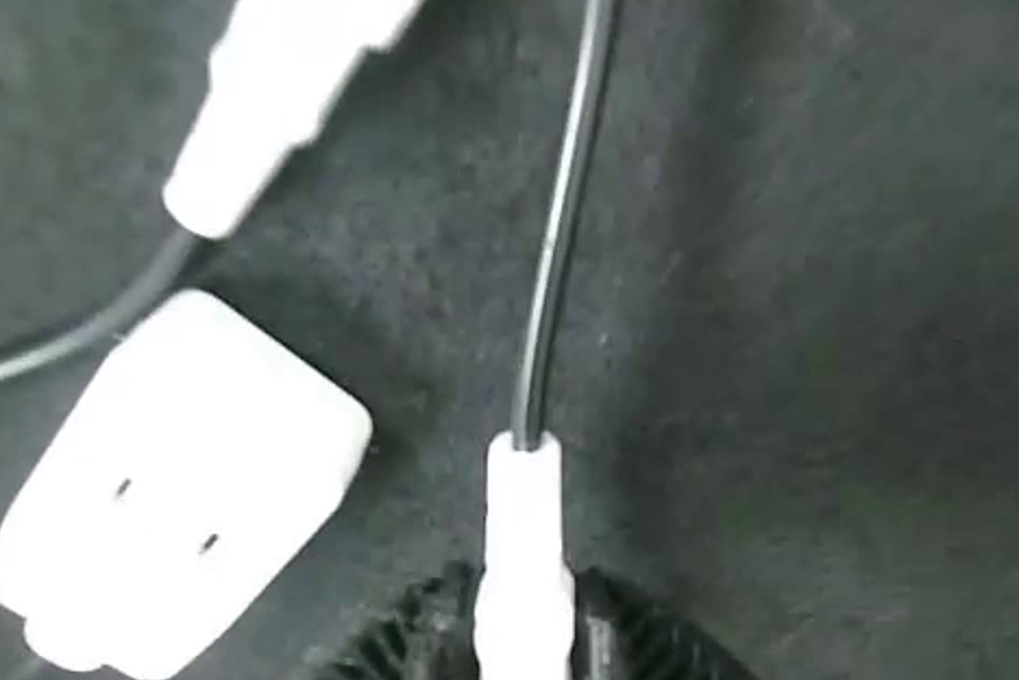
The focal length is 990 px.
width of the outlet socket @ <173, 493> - 3.0 centimeters
